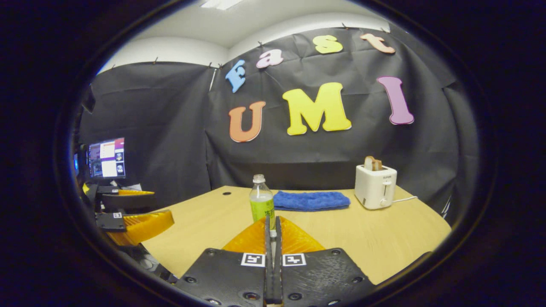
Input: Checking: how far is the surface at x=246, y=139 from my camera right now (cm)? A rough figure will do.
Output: It's about 98 cm away.
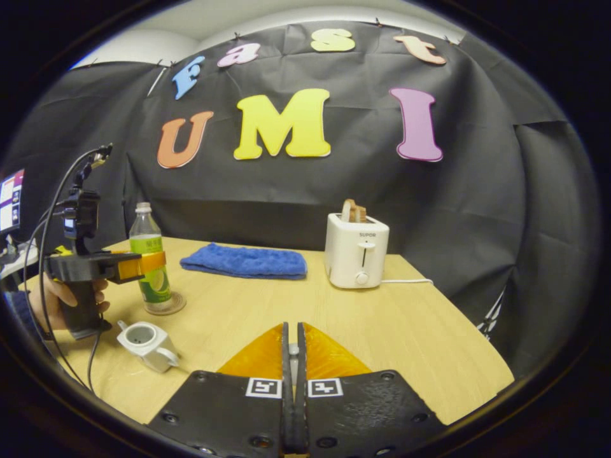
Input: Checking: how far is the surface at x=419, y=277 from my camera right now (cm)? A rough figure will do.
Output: It's about 53 cm away.
